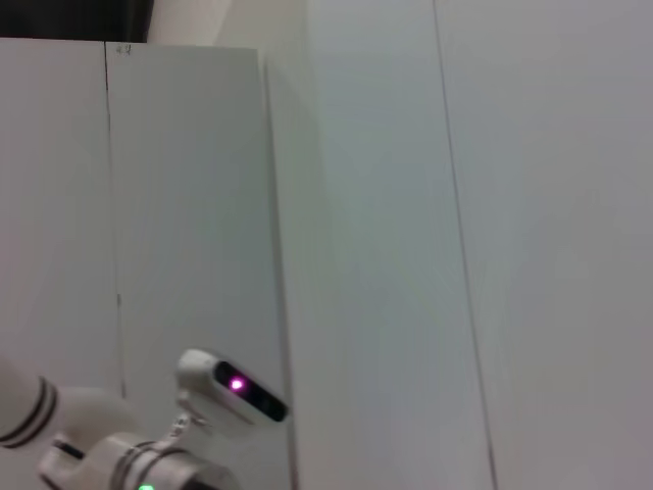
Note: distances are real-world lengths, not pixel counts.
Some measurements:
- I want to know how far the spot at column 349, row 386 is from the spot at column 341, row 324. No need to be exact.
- Roughly 5 inches in a straight line.
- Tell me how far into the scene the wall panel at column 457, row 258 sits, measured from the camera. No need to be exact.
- 31 inches or so.
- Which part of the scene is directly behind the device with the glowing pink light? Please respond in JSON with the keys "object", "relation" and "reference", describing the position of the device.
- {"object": "device with the glowing pink light", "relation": "in front of", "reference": "pale panels"}
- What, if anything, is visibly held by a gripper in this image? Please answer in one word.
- Nothing
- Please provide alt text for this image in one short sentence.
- A white robotic arm with a mounted camera stands before plain, pale panels.
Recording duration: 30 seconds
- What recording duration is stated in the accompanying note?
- 30 seconds
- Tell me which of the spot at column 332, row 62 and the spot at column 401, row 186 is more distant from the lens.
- The farther one is the spot at column 332, row 62.
